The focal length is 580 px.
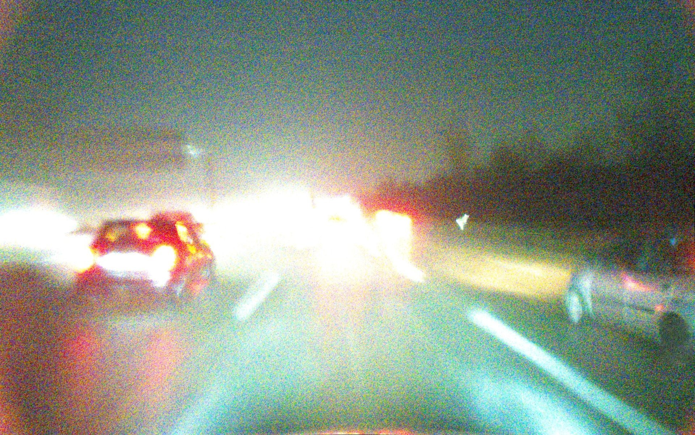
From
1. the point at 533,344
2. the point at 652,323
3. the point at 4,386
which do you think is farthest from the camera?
the point at 533,344

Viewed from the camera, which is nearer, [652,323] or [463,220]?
[652,323]

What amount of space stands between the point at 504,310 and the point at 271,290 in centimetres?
494

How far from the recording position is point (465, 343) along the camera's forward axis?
23.8 ft

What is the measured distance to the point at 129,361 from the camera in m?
6.26

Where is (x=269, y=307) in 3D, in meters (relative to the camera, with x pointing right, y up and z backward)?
(-1.43, -1.52, -9.92)

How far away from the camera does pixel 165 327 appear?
8101mm

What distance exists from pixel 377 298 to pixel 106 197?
5.36 meters

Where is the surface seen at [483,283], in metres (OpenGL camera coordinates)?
(3.13, -1.59, -14.01)

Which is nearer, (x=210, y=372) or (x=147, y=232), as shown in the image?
(x=210, y=372)

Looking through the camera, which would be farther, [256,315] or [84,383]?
[256,315]

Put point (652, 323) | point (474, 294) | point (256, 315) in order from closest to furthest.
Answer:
point (652, 323) → point (256, 315) → point (474, 294)

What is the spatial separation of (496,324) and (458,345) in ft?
5.52

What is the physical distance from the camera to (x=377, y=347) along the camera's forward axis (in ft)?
23.1

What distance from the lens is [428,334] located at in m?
7.69

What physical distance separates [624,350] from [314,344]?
3.70m

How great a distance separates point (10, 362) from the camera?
618 centimetres

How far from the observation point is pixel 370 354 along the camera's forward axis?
6.65 meters

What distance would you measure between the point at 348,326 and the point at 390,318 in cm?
107

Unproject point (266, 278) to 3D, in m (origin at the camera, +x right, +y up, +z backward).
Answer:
(-2.14, -1.54, -14.52)

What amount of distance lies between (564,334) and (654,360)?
59.1 inches

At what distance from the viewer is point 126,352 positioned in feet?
21.3

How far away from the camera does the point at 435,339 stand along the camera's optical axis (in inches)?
293
